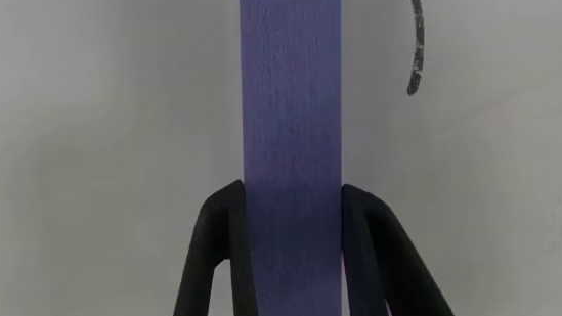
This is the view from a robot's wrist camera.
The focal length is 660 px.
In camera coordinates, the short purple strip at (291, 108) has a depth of 0.123 m.
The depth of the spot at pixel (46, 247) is 0.146 m.
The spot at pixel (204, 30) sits 0.147 m from the camera.
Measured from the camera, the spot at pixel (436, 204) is 0.149 m away.
